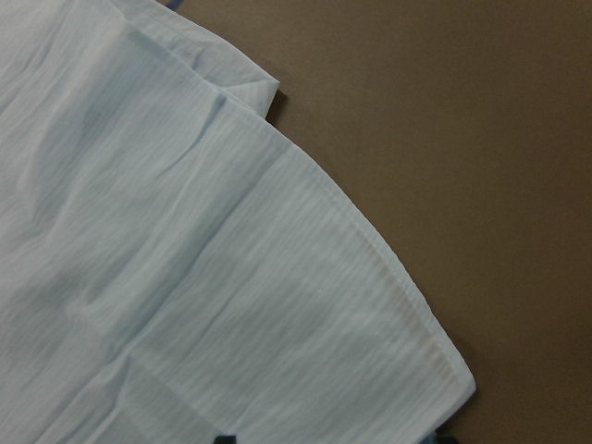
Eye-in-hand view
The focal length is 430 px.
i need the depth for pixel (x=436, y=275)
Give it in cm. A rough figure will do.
about 21 cm
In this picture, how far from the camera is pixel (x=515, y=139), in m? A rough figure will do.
about 0.22 m
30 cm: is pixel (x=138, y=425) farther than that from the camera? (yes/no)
no
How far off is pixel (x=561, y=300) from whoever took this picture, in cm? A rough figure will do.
about 20 cm
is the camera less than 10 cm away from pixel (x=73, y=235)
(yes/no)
no
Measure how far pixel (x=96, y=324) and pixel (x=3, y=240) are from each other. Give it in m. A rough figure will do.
about 0.10 m
